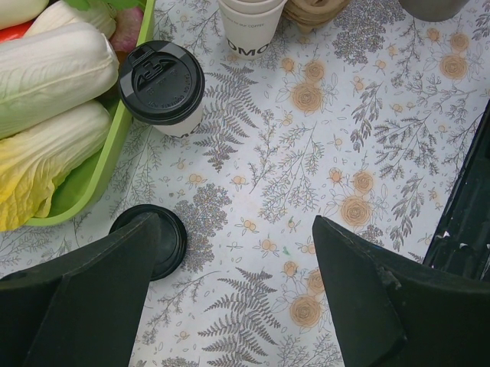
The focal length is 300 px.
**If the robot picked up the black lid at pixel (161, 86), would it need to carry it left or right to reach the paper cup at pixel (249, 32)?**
right

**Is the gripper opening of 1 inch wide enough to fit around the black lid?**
no

